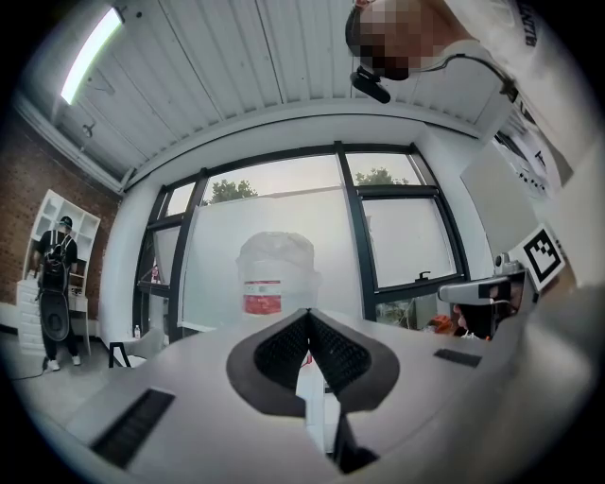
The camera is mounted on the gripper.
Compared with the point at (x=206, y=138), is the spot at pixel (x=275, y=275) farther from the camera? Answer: Nope
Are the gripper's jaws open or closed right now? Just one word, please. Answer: Closed
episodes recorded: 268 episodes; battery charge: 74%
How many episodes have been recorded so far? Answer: 268 episodes
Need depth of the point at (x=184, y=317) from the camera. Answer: About 39.6 inches
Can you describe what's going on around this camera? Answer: This is a wide fisheye view of a bright room with a white ribbed ceiling, a brick wall on the left and large dark-framed windows. A dark gripper sits in the foreground in front of a whitish, translucent object with a red and white label. One person leans in at the upper right, and another with a backpack stands near white shelves on the left.
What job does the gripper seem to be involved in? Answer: Possibly handling the red-and-white-labelled object
